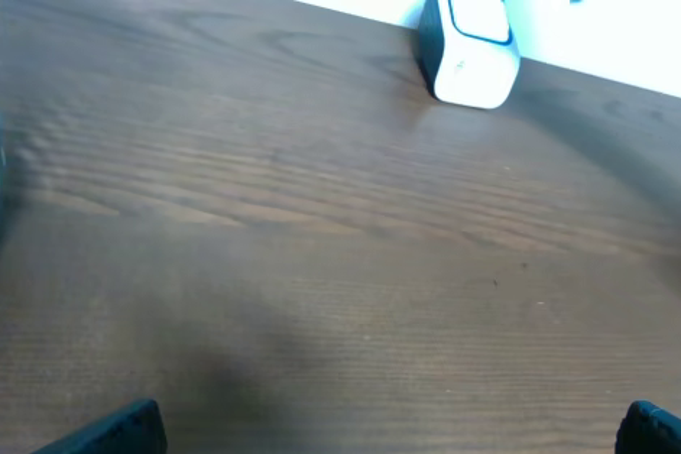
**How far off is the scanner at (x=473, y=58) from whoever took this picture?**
459 mm

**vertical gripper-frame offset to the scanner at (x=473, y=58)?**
49 mm up

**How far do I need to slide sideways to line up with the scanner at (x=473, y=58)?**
83 mm right

